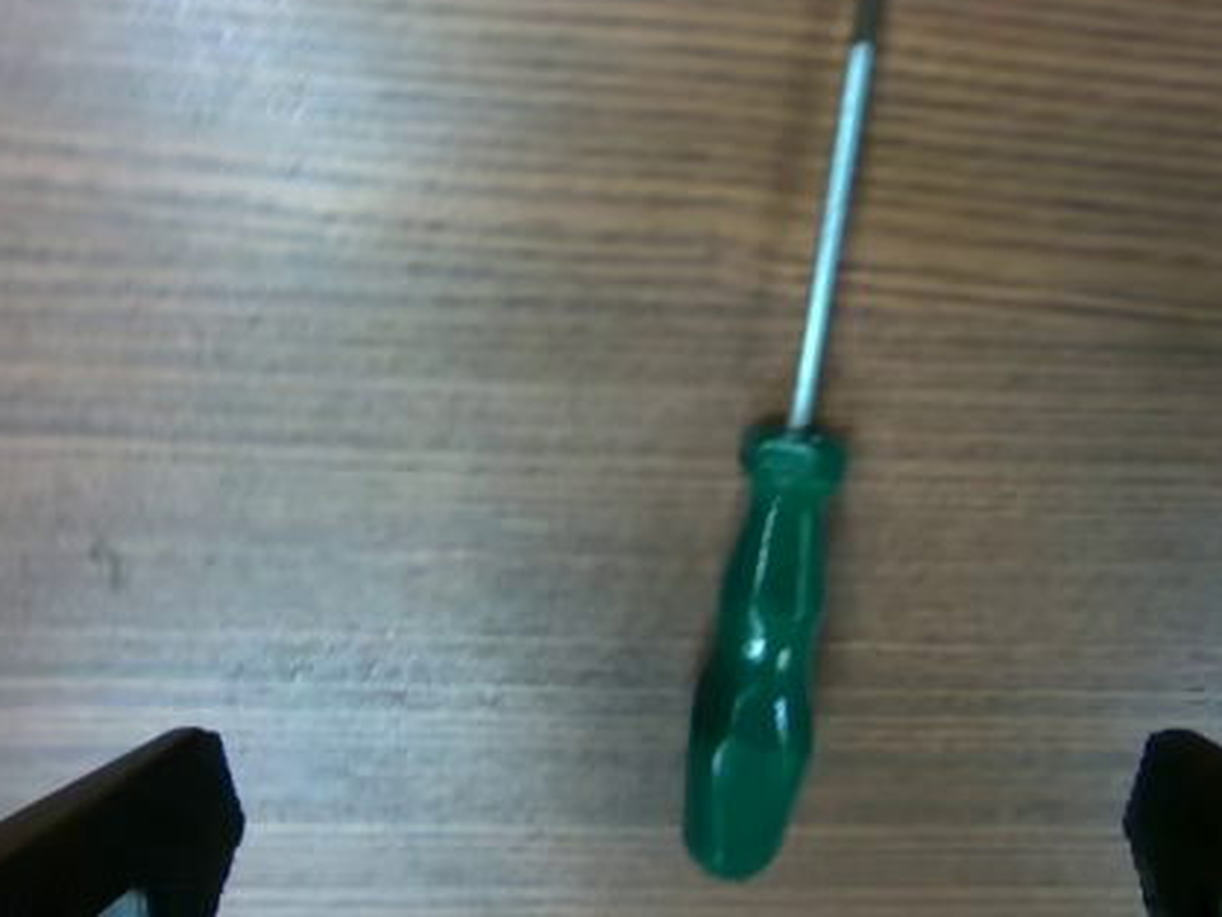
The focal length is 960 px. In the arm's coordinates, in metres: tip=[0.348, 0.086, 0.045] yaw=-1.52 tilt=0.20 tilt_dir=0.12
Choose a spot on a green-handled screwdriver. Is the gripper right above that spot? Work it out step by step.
Green-handled screwdriver: at (751, 725)
Spot straight below the gripper: (690, 560)
Error right in the picture ~ 0.009 m
Error up in the picture ~ -0.019 m
Picture right, in the arm's axes = (cos(yaw), sin(yaw)) = (cos(-1.52), sin(-1.52)) = (0.051, -0.999)
Picture up, in the arm's axes = (-sin(yaw), cos(yaw)) = (0.999, 0.051)
Move = error right * picture right + error up * picture up = 0.009 * (0.051, -0.999) + (-0.019) * (0.999, 0.051) = (-0.019, -0.010) m
New position = tip + move = (0.348, 0.086) + (-0.019, -0.010) = (0.329, 0.076) m
Length of the move = sqrt((-0.019)**2 + (-0.010)**2) = 0.021 m
Lined up (within 0.02 m)? 0.021 >= 0.02, so no
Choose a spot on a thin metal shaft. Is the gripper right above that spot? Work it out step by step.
Thin metal shaft: at (854, 98)
Spot straight below the gripper: (690, 560)
Error right in the picture ~ 0.022 m
Error up in the picture ~ 0.069 m
Picture right, in the arm's axes = (cos(yaw), sin(yaw)) = (cos(-1.52), sin(-1.52)) = (0.051, -0.999)
Picture up, in the arm's axes = (-sin(yaw), cos(yaw)) = (0.999, 0.051)
Move = error right * picture right + error up * picture up = 0.022 * (0.051, -0.999) + 0.069 * (0.999, 0.051) = (0.070, -0.018) m
New position = tip + move = (0.348, 0.086) + (0.070, -0.018) = (0.418, 0.068) m
Length of the move = sqrt(0.070**2 + (-0.018)**2) = 0.072 m
Lined up (within 0.02 m)? 0.072 >= 0.02, so no
